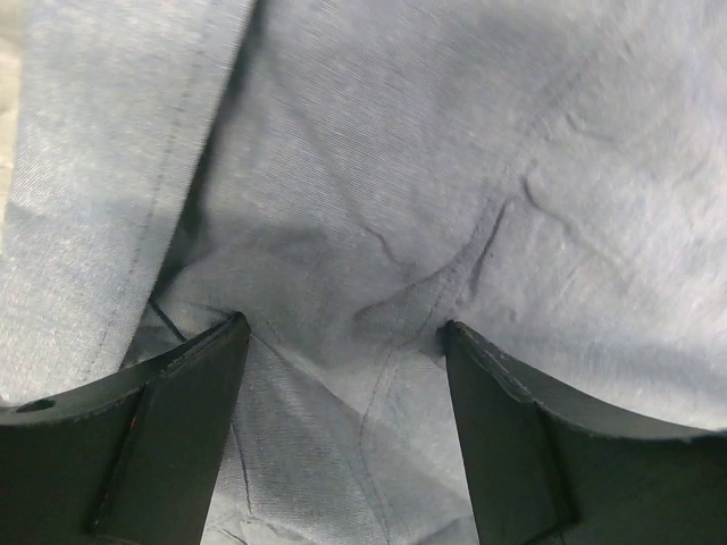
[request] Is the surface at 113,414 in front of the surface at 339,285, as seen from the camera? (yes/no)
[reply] yes
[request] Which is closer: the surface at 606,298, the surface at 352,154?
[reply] surface at 352,154
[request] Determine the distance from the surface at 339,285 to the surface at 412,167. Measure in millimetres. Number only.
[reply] 46
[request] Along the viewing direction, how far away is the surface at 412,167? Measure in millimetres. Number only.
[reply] 137
